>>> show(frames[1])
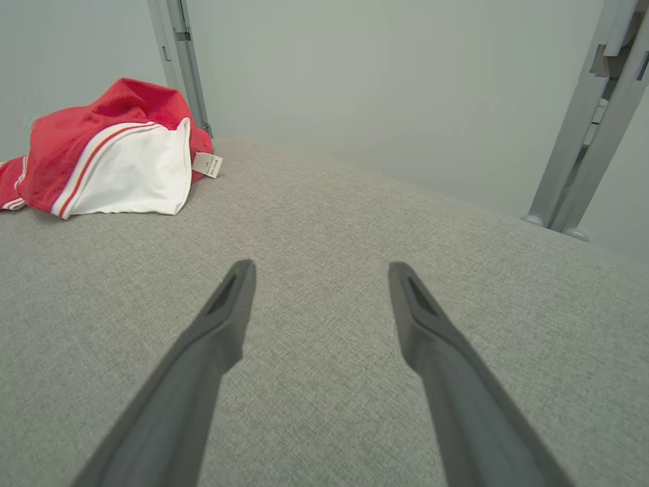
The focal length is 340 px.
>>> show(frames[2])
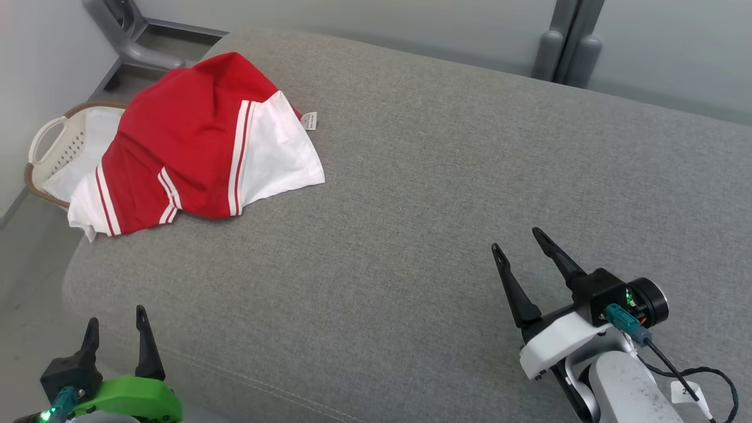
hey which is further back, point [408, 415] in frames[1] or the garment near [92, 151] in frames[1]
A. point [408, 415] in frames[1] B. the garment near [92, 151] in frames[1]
B.

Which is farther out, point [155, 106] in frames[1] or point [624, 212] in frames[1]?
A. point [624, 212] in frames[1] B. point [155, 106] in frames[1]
A.

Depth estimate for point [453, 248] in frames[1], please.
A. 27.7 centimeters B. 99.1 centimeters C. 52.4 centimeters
A.

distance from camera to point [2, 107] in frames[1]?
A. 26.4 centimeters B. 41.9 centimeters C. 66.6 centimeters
C.

